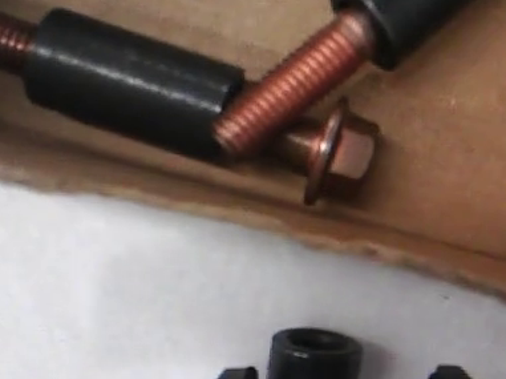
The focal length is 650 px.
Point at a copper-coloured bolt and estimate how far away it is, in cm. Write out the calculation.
Pixel: (332, 55)
Edges: (223, 146), (370, 23)
Span in the image = sqrt((370 - 223)**2 + (146 - 23)**2) = 192 px
Actual span ~ 3.4 cm
Distance = focal length * actual span / span in the image = 650 * 3.4 / 192 = 11.5 cm
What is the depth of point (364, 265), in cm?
14.3
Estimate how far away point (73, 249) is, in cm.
13.8
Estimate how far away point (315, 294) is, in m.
0.143
